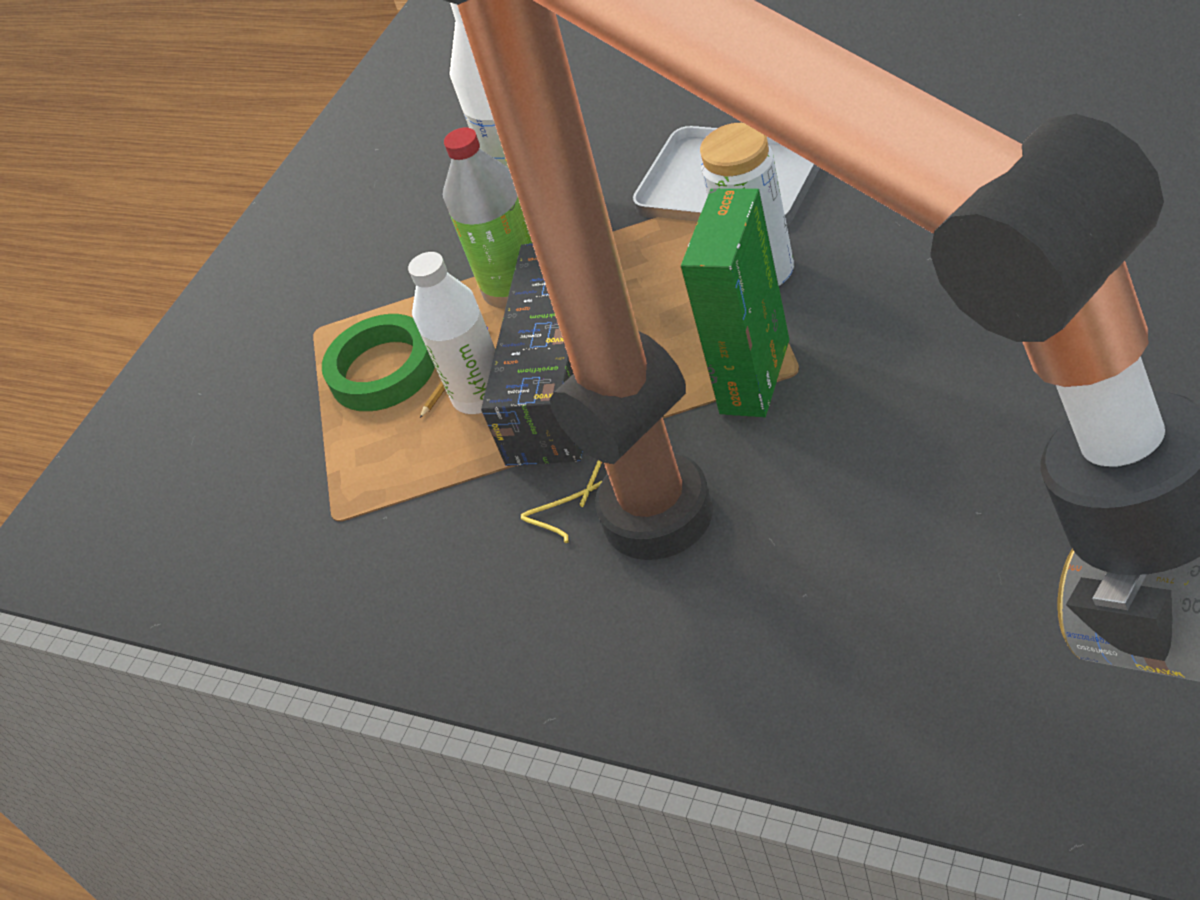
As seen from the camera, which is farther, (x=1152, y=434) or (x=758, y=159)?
(x=758, y=159)

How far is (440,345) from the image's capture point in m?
1.279

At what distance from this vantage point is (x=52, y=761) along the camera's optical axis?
124.8cm

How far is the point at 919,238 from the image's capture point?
1.359 meters

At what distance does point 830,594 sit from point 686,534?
12.3cm

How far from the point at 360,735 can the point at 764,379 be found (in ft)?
1.593

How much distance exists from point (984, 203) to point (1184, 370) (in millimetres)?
632

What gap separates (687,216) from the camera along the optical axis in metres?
1.447

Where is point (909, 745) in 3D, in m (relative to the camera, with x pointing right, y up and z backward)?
(0.213, -0.204, -1.022)

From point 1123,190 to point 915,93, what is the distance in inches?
4.11

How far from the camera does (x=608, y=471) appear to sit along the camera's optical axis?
115.1 cm

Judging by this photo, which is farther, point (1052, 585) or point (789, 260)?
point (789, 260)

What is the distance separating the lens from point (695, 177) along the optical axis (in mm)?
1492

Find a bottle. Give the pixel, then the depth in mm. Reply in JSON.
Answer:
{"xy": [452, 331], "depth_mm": 1268}

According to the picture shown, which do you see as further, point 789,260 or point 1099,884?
point 789,260

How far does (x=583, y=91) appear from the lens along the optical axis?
164.7 centimetres

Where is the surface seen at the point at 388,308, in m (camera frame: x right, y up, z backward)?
(-0.210, 0.140, -1.471)

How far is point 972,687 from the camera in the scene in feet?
3.413
